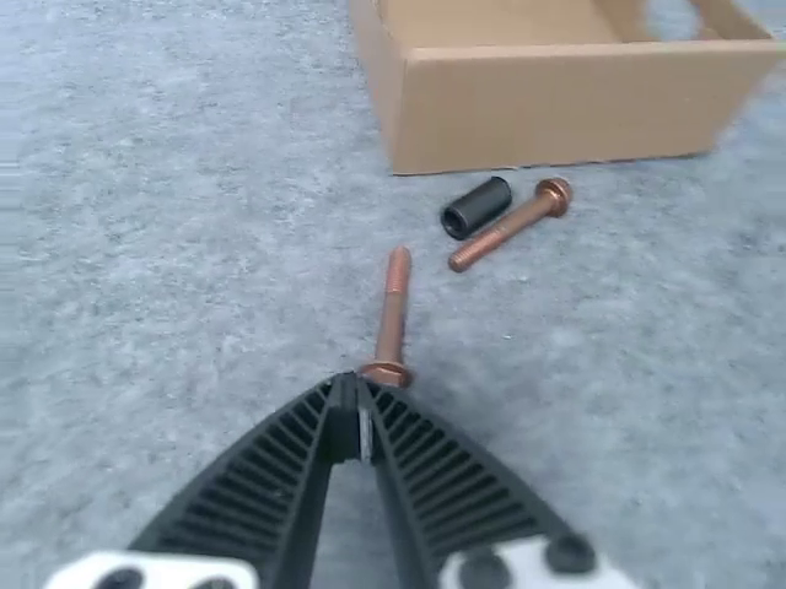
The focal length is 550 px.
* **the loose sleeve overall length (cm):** 3.7
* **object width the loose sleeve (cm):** 1.8
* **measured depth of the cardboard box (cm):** 26.5
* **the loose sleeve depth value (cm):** 25.8
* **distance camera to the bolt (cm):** 22.6
